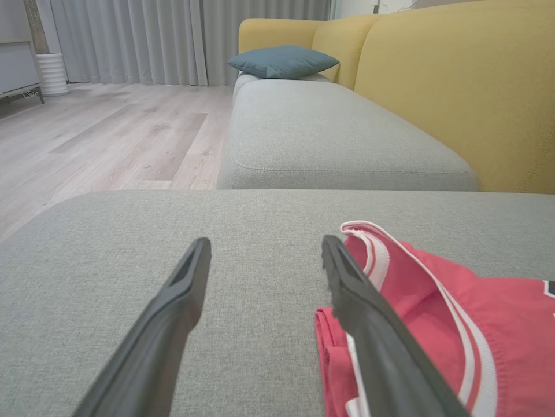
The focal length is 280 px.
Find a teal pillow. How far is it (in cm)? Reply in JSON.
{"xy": [289, 61], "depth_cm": 149.8}
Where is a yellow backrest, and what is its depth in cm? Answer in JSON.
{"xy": [504, 73], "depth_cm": 57.4}
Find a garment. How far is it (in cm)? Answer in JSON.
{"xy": [525, 339], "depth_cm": 14.8}
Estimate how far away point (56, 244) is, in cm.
29.1
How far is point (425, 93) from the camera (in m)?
0.849
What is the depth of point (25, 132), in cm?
174.4
